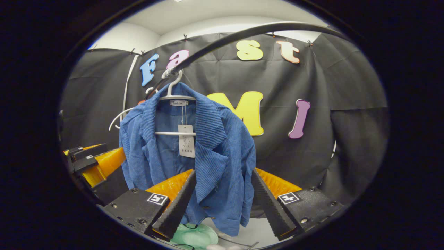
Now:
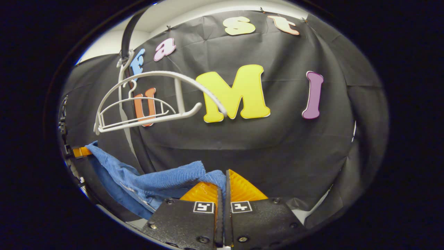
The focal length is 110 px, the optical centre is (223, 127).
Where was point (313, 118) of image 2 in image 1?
[297, 138]
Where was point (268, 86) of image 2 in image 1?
[264, 110]
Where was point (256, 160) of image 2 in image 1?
hidden
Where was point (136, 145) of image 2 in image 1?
hidden
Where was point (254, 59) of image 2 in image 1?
[256, 86]
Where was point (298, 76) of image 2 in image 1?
[289, 103]
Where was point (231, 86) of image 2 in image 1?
[235, 108]
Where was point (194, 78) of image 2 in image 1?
[205, 96]
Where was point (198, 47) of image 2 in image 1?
[211, 67]
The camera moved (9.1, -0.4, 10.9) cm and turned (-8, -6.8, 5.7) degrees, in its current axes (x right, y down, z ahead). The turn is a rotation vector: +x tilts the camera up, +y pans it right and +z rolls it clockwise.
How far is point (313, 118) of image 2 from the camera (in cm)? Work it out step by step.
Same point in image 1: (297, 138)
Lens distortion: too large to triangulate
Depth by eye ≈ 43.9 cm
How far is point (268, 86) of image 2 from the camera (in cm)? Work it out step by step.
Same point in image 1: (264, 110)
Lens distortion: too large to triangulate
Depth by eye ≈ 46.3 cm
